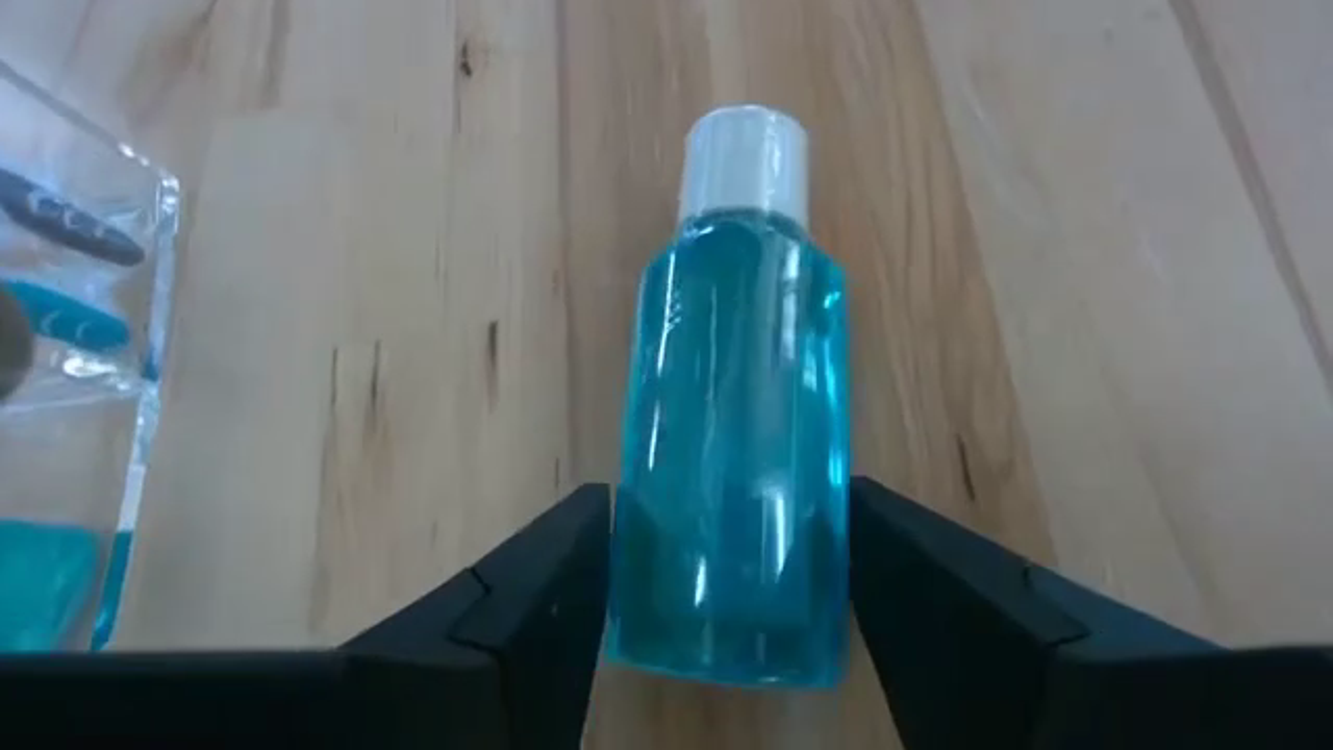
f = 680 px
Let's figure out how wide the bottle at x=727, y=490 is.
a: 1.1 centimetres b: 1.9 centimetres c: 3.2 centimetres d: 5.6 centimetres
Answer: c: 3.2 centimetres
How far is the bottle at x=727, y=490 from me, looking through this camera?
a: 5.3 centimetres b: 8.9 centimetres
Answer: b: 8.9 centimetres
How far does the bottle at x=727, y=490 extend at its longest?
a: 18.3 centimetres b: 8.5 centimetres c: 3.9 centimetres
Answer: b: 8.5 centimetres
